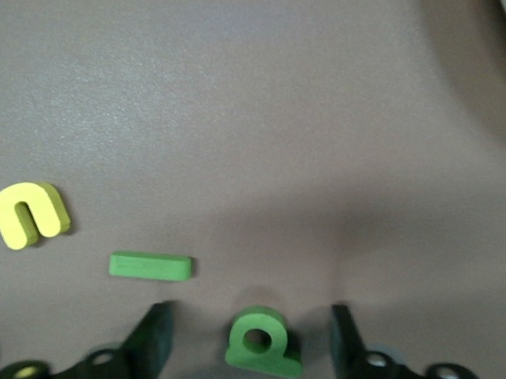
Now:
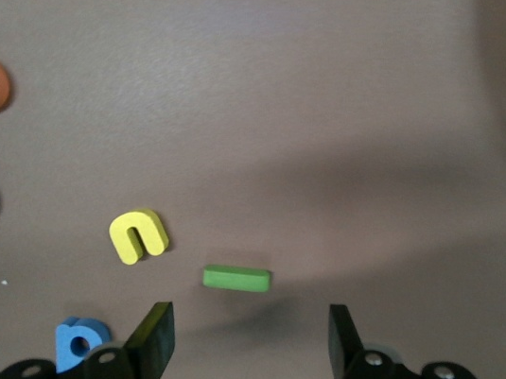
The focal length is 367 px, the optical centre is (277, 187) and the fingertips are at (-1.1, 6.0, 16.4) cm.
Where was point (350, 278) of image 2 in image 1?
[289, 264]
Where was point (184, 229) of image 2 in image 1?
[90, 207]
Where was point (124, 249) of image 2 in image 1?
[10, 229]
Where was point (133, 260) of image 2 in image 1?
[22, 243]
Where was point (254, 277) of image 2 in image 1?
[171, 261]
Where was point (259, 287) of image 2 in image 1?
[178, 276]
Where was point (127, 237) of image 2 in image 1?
[14, 214]
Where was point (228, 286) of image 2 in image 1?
[139, 275]
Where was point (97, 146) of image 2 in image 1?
out of view
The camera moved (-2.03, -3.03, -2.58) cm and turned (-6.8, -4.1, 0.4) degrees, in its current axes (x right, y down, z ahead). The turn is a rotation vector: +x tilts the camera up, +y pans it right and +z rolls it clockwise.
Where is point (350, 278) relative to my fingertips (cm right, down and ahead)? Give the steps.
In image 1: (289, 264)
Lens distortion: small
Corrected for the turn = (289, 264) rotated by (6.8, 4.1, -0.4) degrees = (315, 219)
Parallax in y = 219 − 278 = -59 px
Pixels from centre = 219 − 187 = 32 px
Depth = (focal length × move down − pixels from centre × move ahead) / parallax = (367 × (-3.03) − 32 × (-2.58)) / (-59) = (-1112.01 − (-82.56)) / (-59) = -1029.45 / (-59) = 17.4 cm
Right of the camera = (x − centre x) × depth / focal length = (350 − 277) × 17.4 / 367 = 3.5 cm
Down from the camera = (y − centre y) × depth / focal length = (278 − 187) × 17.4 / 367 = 4.3 cm
Offset = (right, down, depth) − fingertips = (3.5, 4.3, 17.4) − (-1.1, 6.0, 16.4) = (4.6, -1.7, 1.0) cm
Would the fingertips close on that exact spot? maybe
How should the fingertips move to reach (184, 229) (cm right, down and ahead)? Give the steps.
In image 1: (90, 207)
Lens distortion: small
Corrected for the turn = (90, 207) rotated by (6.8, 4.1, -0.4) degrees = (122, 165)
Parallax in y = 165 − 229 = -64 px
Pixels from centre = 165 − 187 = -22 px
Depth = (focal length × move down − pixels from centre × move ahead) / parallax = (367 × (-3.03) − (-22) × (-2.58)) / (-64) = (-1112.01 − 56.76) / (-64) = -1168.77 / (-64) = 18.3 cm
Right of the camera = (x − centre x) × depth / focal length = (184 − 277) × 18.3 / 367 = -4.6 cm
Down from the camera = (y − centre y) × depth / focal length = (229 − 187) × 18.3 / 367 = 2.1 cm
Offset = (right, down, depth) − fingertips = (-4.6, 2.1, 18.3) − (-1.1, 6.0, 16.4) = (-3.5, -3.9, 1.9) cm
Would the fingertips close on that exact spot? no
